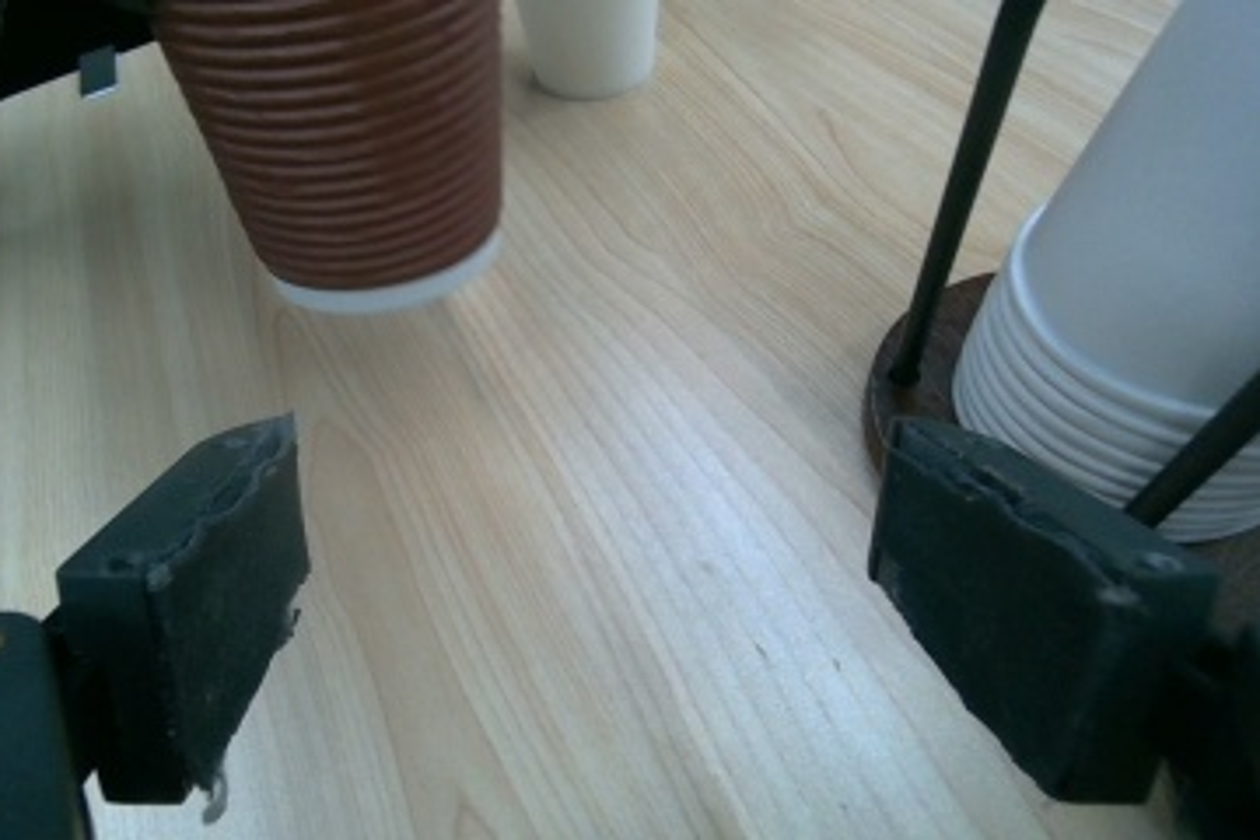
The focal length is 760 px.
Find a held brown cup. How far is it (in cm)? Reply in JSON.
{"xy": [337, 141], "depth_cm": 15.1}
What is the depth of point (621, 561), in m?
0.205
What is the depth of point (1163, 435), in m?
0.147
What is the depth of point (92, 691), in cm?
6.4
